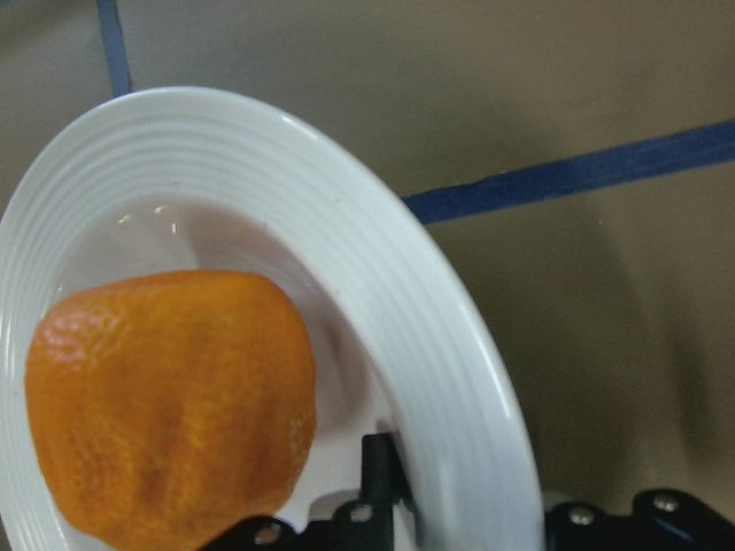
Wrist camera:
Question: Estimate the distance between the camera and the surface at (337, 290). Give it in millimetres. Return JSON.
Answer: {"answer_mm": 139}

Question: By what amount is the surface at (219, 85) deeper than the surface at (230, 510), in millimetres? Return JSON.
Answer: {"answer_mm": 54}

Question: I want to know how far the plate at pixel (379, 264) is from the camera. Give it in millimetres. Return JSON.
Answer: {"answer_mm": 132}

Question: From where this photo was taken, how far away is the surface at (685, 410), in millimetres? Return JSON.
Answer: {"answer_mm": 142}

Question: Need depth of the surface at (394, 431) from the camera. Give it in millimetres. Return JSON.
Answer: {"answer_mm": 135}

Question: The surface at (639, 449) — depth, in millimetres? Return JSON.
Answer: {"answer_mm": 147}

